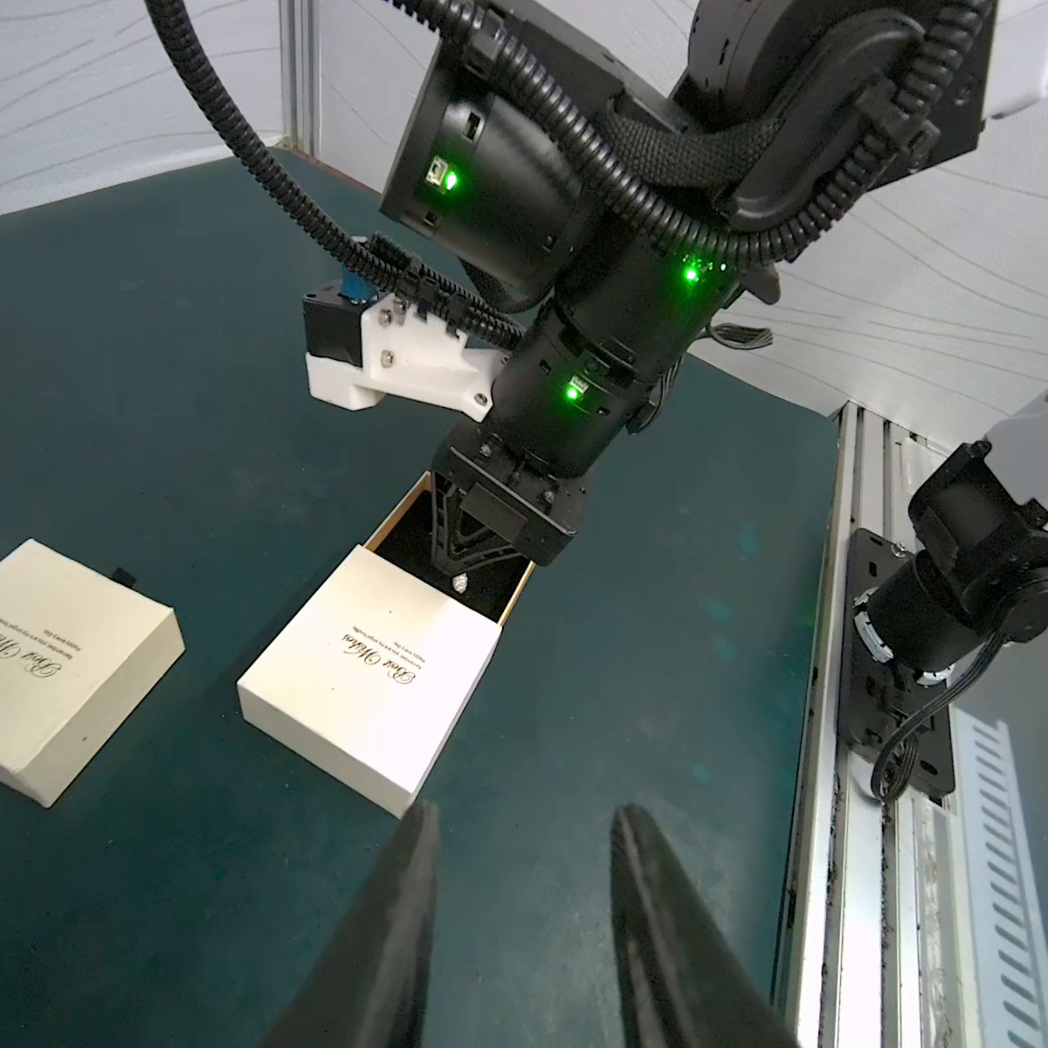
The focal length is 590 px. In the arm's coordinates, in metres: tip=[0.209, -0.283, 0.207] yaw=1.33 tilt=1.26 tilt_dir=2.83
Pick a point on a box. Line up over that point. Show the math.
Box: at (22, 674)
Going straight down, the gripper lands at: (411, 1010)
Error right in the picture ≈ -0.174 m
Error up in the picture ≈ 0.091 m
Picture right, in the arm's axes = (cos(yaw), sin(yaw)) = (cos(1.33), sin(1.33)) = (0.238, 0.971)
Picture up, in the arm's axes = (-sin(yaw), cos(yaw)) = (-0.971, 0.238)
Move = error right · picture right + error up · picture up = -0.174 · (0.238, 0.971) + 0.091 · (-0.971, 0.238) = (-0.130, -0.147) m
Target = tip + move = (0.209, -0.283) + (-0.130, -0.147) = (0.079, -0.430) m
Length of the move = √((-0.130)² + (-0.147)²) = 0.196 m
Lined up before the move (within 0.02 m)? 0.196 ≥ 0.02, so no
